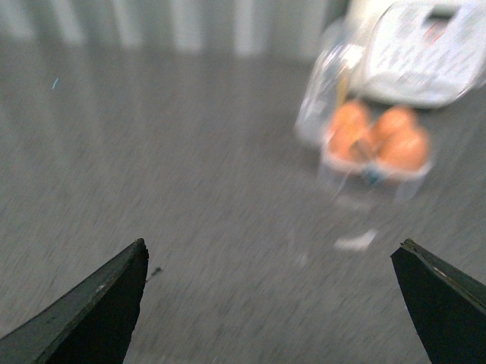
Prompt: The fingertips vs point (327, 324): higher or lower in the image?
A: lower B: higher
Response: B

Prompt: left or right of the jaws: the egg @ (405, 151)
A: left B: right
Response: B

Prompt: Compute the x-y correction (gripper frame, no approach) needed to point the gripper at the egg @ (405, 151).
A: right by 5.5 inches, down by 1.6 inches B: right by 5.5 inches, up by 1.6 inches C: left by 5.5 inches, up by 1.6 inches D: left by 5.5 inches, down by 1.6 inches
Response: A

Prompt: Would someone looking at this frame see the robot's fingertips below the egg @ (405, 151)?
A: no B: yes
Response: B

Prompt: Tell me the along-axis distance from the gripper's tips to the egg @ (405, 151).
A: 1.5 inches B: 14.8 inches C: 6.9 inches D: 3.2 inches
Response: C

